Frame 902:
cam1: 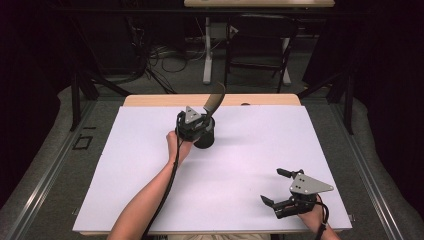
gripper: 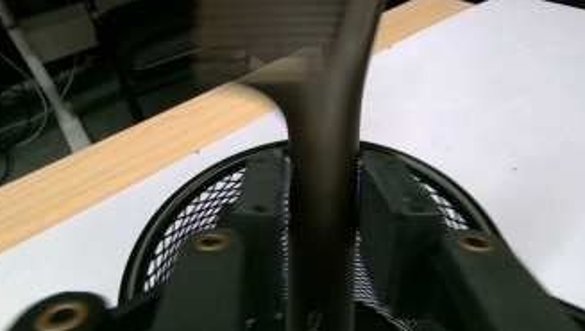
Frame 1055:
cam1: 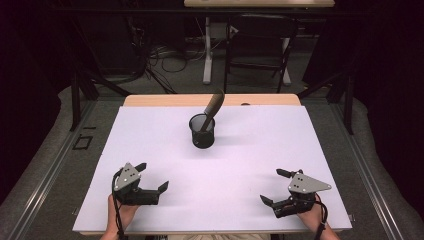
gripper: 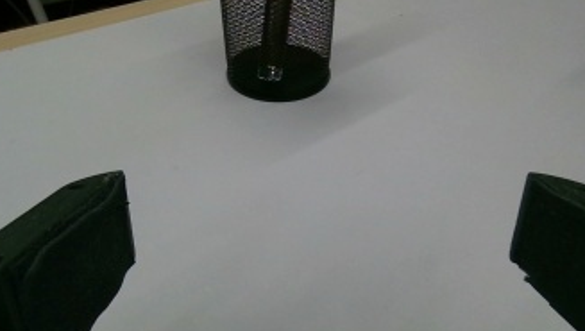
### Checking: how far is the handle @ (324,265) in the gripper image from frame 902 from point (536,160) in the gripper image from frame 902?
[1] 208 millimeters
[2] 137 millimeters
1

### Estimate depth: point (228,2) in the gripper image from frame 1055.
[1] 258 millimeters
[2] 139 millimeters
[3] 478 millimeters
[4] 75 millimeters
1

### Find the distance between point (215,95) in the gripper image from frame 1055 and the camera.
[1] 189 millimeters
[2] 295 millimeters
2

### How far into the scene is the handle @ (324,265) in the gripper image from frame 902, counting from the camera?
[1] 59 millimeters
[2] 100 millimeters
2

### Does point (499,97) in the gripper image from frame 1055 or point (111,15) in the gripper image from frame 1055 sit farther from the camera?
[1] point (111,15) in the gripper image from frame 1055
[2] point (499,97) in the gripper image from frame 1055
1

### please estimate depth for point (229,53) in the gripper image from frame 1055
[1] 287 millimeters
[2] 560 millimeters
1

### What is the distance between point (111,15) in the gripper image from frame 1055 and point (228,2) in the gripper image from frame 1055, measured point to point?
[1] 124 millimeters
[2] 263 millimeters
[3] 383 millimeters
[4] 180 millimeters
2

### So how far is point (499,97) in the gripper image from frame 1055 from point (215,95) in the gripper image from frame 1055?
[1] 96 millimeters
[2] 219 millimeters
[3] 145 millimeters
2

